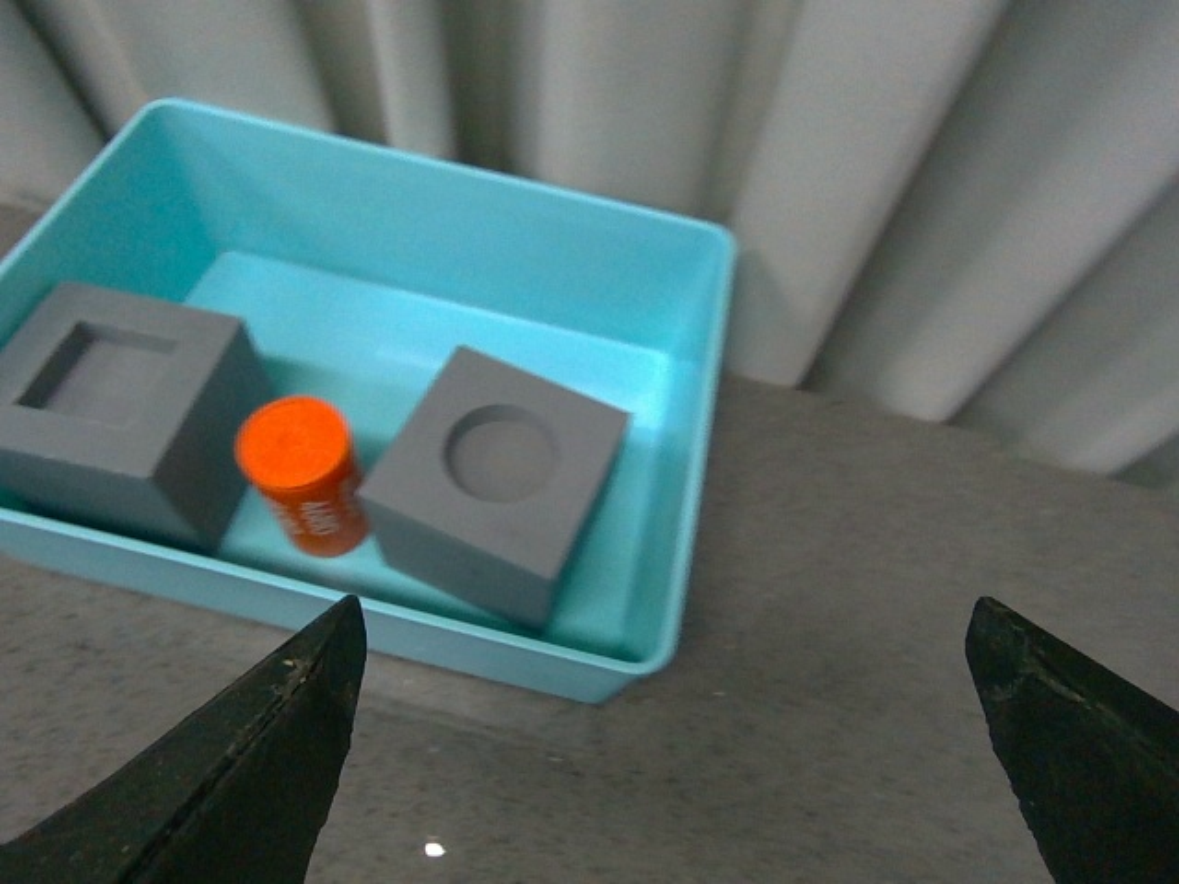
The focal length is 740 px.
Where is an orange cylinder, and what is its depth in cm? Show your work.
Position in the image: (291, 446)
Edges: (264, 498), (355, 453)
Size in pixels = √((355 − 264)² + (498 − 453)²) = 102 px
Physical size ≈ 4.2 cm
Depth = focal length × physical size / size in pixels = 740 × 4.2 / 102 = 30.5 cm
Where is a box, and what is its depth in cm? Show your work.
Position in the image: (476, 501)
Edges: (392, 444), (583, 521)
Size in pixels = √((583 − 392)² + (521 − 444)²) = 206 px
Physical size ≈ 8.9 cm
Depth = focal length × physical size / size in pixels = 740 × 8.9 / 206 = 32.0 cm
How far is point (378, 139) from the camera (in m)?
0.40
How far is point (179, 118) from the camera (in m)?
0.39
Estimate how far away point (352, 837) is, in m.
0.31
